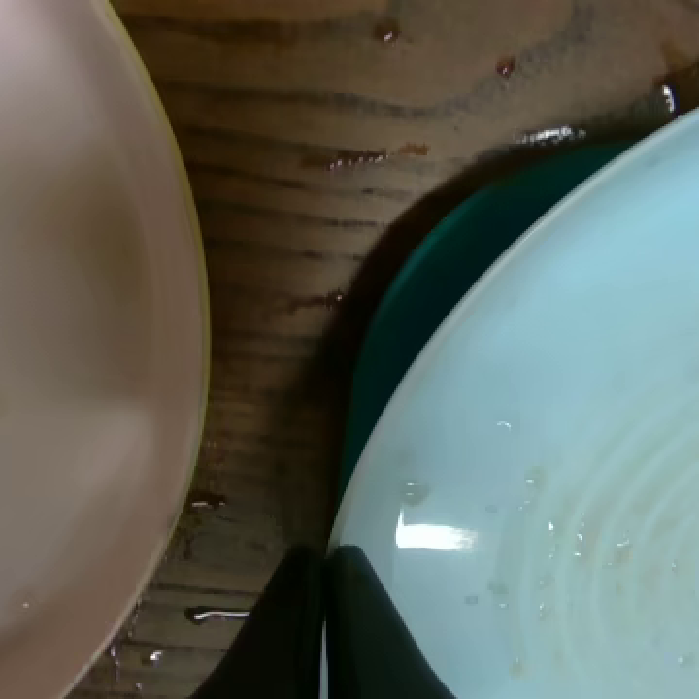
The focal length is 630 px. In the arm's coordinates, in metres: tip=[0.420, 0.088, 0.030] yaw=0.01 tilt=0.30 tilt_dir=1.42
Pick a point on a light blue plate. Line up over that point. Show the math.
Light blue plate: pixel (643, 515)
Where the gripper would land: (312, 484)
Error right in the picture ≈ 0.062 m
Error up in the picture ≈ -0.001 m
Picture right, in the arm's axes = (cos(yaw), sin(yaw)) = (cos(0.01), sin(0.01)) = (1.000, 0.010)
Picture up, in the arm's axes = (-sin(yaw), cos(yaw)) = (-0.010, 1.000)
Move = error right × picture right + error up × picture up = 0.062 × (1.000, 0.010) + (-0.001) × (-0.010, 1.000) = (0.062, 0.000) m
Goal = tip + move = (0.420, 0.088) + (0.062, 0.000) = (0.482, 0.088) m
Length of the move = √(0.062² + 0.000²) = 0.062 m
Already lined up (within 0.02 m)? 0.062 ≥ 0.02, so no
